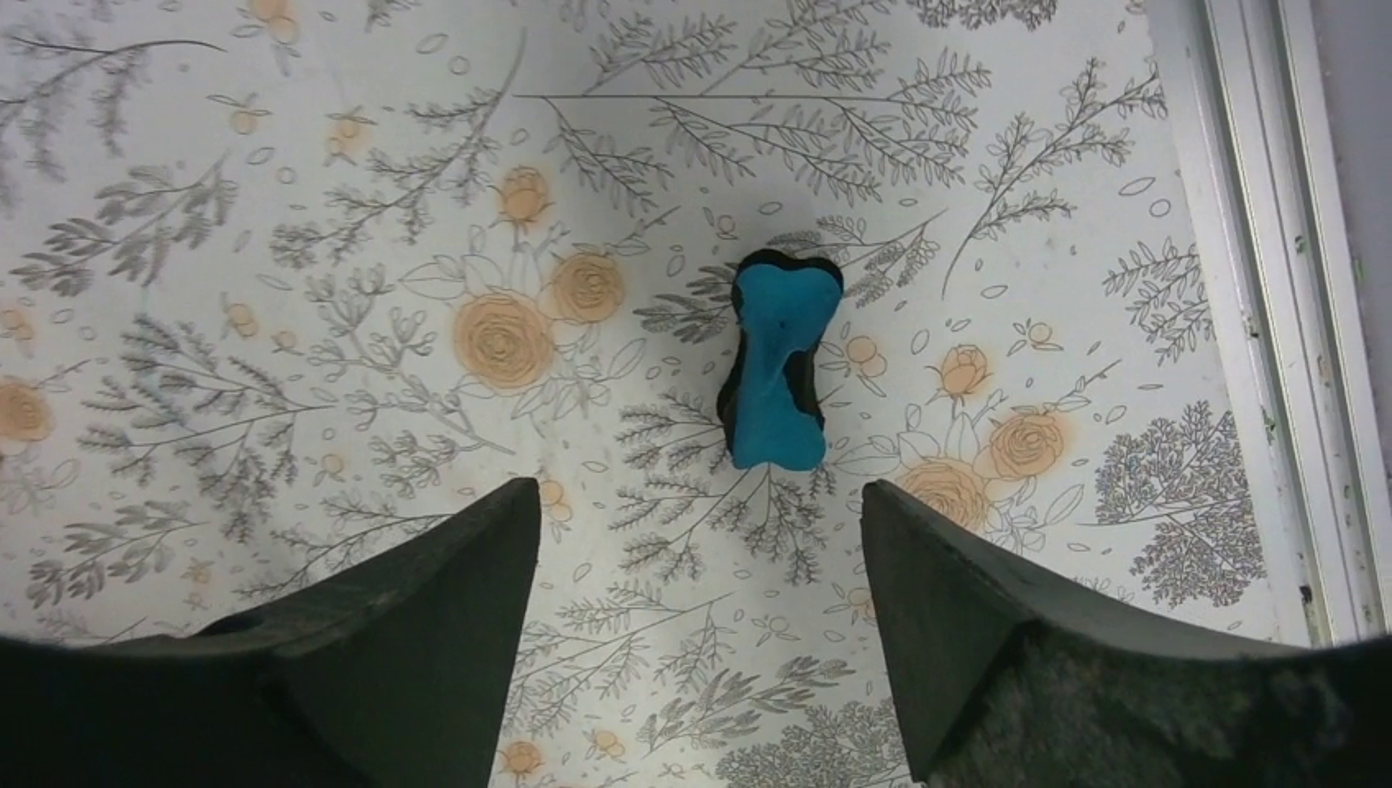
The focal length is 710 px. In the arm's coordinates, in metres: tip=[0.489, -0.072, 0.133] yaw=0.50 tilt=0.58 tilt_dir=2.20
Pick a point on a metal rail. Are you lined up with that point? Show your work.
Metal rail: at (1281, 329)
Where the gripper would land: (730, 348)
Offset right in the image ≈ 0.197 m
Offset up in the image ≈ 0.010 m
Image right, in the arm's axes = (cos(yaw), sin(yaw)) = (cos(0.50), sin(0.50)) = (0.878, 0.479)
Image up, in the arm's axes = (-sin(yaw), cos(yaw)) = (-0.479, 0.878)
Move = offset right × image right + offset up × image up = 0.197 × (0.878, 0.479) + 0.010 × (-0.479, 0.878) = (0.168, 0.103) m
Goal = tip + move = (0.489, -0.072) + (0.168, 0.103) = (0.657, 0.031) m
Distance to move = √(0.168² + 0.103²) = 0.197 m
Lined up (within 0.02 m)? 0.197 ≥ 0.02, so no
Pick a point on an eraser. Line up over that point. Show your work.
Eraser: at (777, 361)
Where the gripper would land: (730, 348)
Offset right in the image ≈ 0.018 m
Offset up in the image ≈ 0.002 m
Image right, in the arm's axes = (cos(yaw), sin(yaw)) = (cos(0.50), sin(0.50)) = (0.878, 0.479)
Image up, in the arm's axes = (-sin(yaw), cos(yaw)) = (-0.479, 0.878)
Move = offset right × image right + offset up × image up = 0.018 × (0.878, 0.479) + 0.002 × (-0.479, 0.878) = (0.015, 0.010) m
Goal = tip + move = (0.489, -0.072) + (0.015, 0.010) = (0.504, -0.062) m
Distance to move = √(0.015² + 0.010²) = 0.018 m
Already lined up (within 0.02 m)? 0.018 < 0.02, so yes
